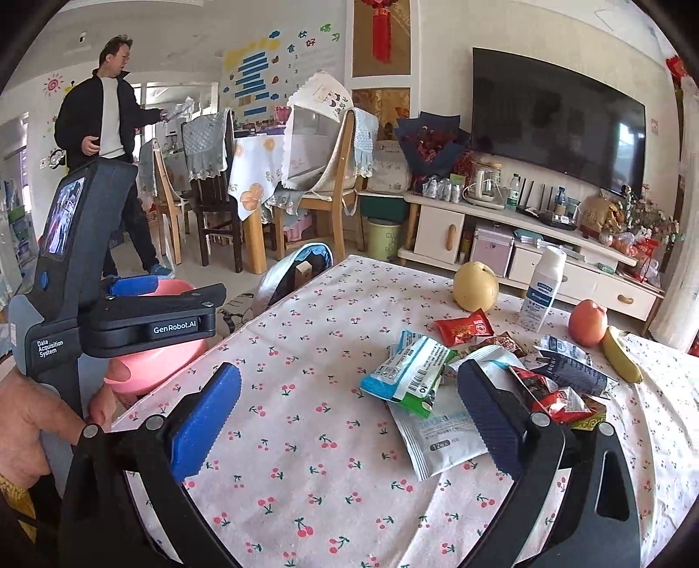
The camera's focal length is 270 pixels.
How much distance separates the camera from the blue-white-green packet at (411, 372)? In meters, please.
0.254 m
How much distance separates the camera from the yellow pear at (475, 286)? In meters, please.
0.383 m
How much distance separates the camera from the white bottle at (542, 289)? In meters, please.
0.333 m
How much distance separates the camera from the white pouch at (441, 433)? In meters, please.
0.207 m
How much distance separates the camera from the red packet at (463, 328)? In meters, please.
0.346 m
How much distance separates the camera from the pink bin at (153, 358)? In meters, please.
0.227 m
